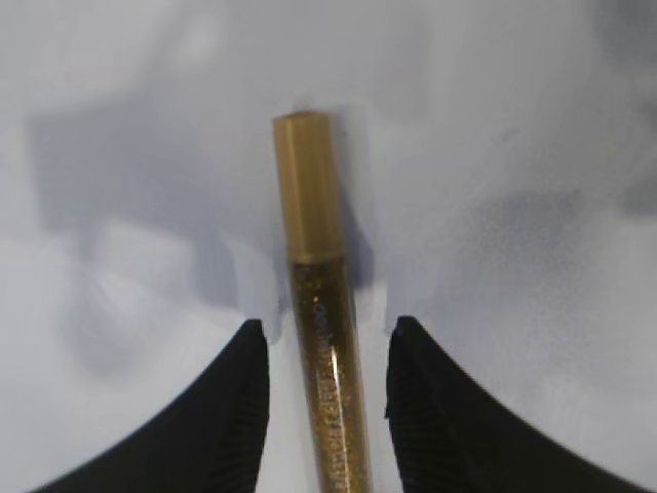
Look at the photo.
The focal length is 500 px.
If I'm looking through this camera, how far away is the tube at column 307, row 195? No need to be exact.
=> Roughly 4 in.
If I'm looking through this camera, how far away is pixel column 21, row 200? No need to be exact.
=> Roughly 5 in.
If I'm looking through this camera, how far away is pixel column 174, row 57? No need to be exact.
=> Roughly 4 in.
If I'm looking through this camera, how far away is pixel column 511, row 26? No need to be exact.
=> Roughly 4 in.
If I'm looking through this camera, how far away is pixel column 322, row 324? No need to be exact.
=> Roughly 5 in.
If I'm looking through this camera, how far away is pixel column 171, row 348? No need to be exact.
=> Roughly 5 in.
